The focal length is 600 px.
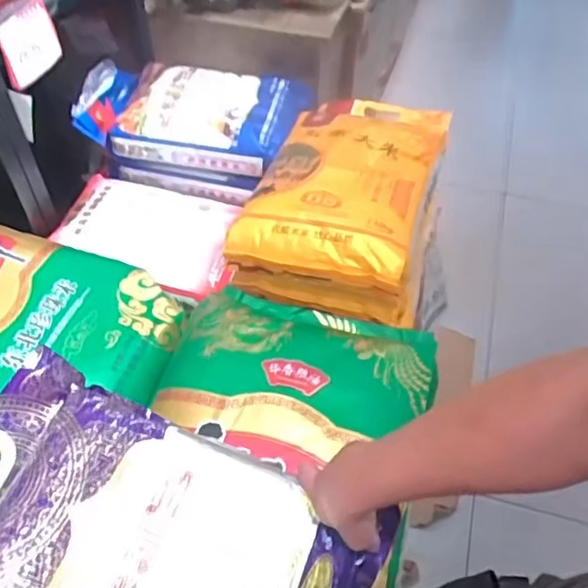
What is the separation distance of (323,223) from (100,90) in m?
0.73

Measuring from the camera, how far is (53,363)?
27.64 inches

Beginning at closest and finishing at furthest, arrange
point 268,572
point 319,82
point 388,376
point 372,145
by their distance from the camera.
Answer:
1. point 268,572
2. point 388,376
3. point 372,145
4. point 319,82

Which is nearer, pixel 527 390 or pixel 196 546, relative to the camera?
pixel 527 390

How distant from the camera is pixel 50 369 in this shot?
2.307ft

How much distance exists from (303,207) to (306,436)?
361 mm

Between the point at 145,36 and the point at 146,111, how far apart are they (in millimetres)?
268

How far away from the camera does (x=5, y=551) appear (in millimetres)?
587

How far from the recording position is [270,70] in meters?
1.51

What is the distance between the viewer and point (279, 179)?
995mm

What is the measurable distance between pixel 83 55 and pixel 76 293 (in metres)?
0.83

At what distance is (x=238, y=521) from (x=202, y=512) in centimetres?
3.9

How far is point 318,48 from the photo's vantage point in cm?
143.5

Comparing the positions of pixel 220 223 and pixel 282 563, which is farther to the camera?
pixel 220 223

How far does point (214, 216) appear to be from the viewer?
4.111 feet

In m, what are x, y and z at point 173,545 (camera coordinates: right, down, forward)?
(-0.121, 0.253, 0.605)

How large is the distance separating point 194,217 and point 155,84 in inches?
13.73

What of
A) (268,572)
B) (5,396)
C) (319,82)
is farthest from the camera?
(319,82)

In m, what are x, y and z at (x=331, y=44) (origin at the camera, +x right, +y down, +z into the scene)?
(0.090, -0.598, 1.438)

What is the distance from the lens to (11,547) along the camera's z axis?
0.59 meters

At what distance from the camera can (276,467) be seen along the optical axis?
2.338ft

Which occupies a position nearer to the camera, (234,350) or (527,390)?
(527,390)

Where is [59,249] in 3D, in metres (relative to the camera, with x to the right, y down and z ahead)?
(-0.403, -0.077, 1.033)
